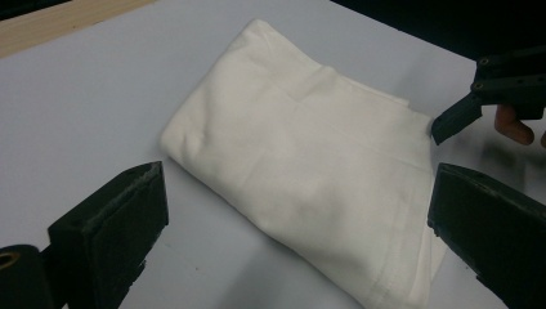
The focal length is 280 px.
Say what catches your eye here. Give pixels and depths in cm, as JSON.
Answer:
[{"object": "folded white cloth", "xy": [303, 174], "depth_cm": 17.4}]

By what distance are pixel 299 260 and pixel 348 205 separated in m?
0.044

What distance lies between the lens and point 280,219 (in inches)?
6.47

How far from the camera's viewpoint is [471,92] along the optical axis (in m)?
0.206

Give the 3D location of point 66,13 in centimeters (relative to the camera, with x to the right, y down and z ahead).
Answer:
(-24.1, -16.5, 32.5)

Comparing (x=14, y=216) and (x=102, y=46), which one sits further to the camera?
(x=102, y=46)

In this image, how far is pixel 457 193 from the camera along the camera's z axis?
0.252 ft

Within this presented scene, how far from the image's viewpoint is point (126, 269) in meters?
0.068

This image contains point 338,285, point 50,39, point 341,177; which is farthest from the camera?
point 50,39

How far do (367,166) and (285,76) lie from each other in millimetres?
91

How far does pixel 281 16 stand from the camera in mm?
355

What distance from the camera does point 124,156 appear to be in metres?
0.194

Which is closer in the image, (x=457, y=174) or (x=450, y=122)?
(x=457, y=174)

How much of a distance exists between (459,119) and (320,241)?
14.7 centimetres

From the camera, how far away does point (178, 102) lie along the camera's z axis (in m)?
0.234

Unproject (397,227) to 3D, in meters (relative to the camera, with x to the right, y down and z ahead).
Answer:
(0.072, 0.042, 0.160)

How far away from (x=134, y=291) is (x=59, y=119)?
5.67 inches

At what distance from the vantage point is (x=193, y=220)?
0.564ft
